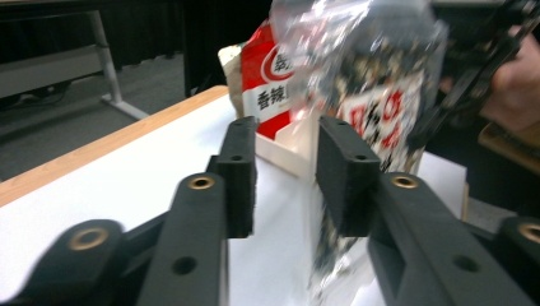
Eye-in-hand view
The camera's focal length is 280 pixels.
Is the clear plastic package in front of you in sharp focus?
No, it looks blurry.
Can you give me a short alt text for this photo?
A black gripper over a white table, with a clear plastic package and a red bag in front of it.
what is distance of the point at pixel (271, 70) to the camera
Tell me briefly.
About 16.0 in.
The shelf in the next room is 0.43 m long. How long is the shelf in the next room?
0.43 m
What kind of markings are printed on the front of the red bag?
White Chinese characters
